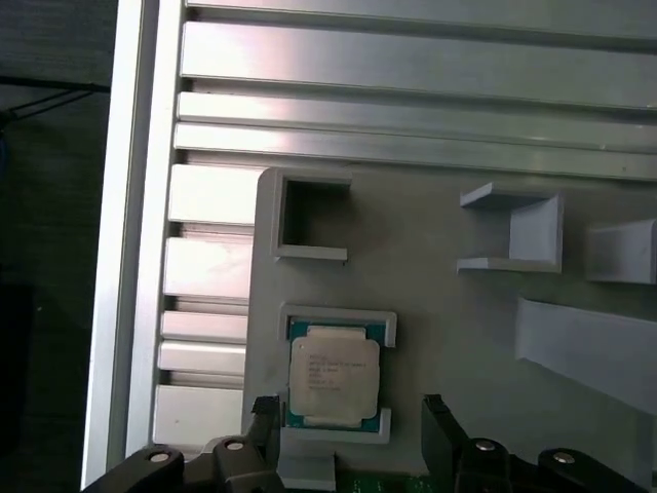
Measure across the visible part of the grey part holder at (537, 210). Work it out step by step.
Real span ~ 3.7 cm
Edges: (509, 271), (511, 186)
Span in pixels = sqrt((511 - 509)**2 + (271 - 186)**2) = 85 px
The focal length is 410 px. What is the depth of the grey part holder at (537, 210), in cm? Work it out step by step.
Distance from the camera = focal length * real span / span in pixels = 410 * 3.7 / 85 = 17.8 cm
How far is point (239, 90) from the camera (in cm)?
22.5
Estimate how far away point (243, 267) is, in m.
0.220
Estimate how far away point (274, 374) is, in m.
0.211
